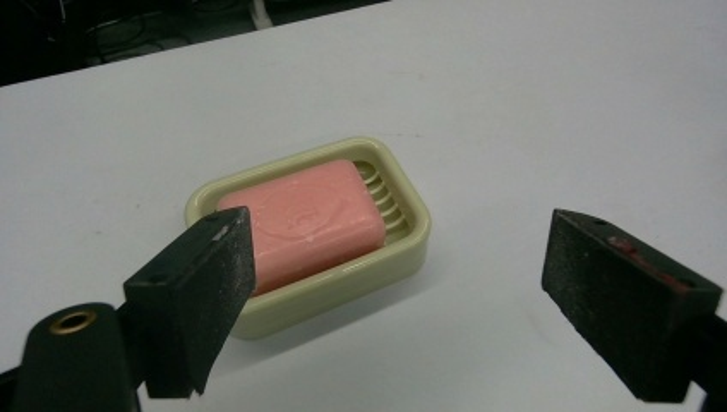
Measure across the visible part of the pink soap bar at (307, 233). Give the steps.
Physical span ~ 5.3 cm
Edges: (285, 175), (322, 270)
Apparent span = sqrt((322 - 285)**2 + (270 - 175)**2) = 102 px
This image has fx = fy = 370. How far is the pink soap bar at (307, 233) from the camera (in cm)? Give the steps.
Distance from the camera = focal length * physical span / apparent span = 370 * 5.3 / 102 = 19.2 cm
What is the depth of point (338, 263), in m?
0.184
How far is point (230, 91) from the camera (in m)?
0.300
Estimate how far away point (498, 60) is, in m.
0.329
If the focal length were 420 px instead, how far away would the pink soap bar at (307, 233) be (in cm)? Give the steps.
Distance from the camera = focal length * physical span / apparent span = 420 * 5.3 / 102 = 21.8 cm
